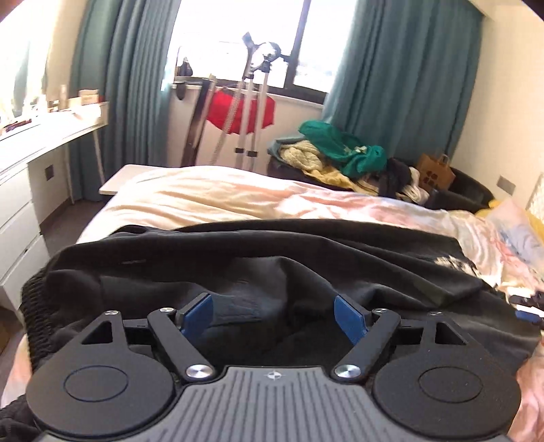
the surface at x=361, y=172 depth from viewpoint: 1391mm
the surface at x=406, y=106 compared to the bed @ x=211, y=201, nearer: the bed @ x=211, y=201
the surface at x=292, y=166–the surface at x=416, y=236 distance: 1013mm
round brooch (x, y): not in this picture
